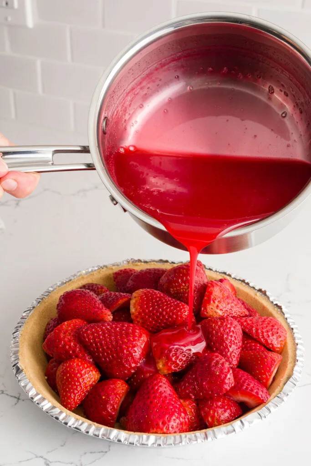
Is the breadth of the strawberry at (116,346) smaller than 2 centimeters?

No

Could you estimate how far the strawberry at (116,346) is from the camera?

61.6 centimeters

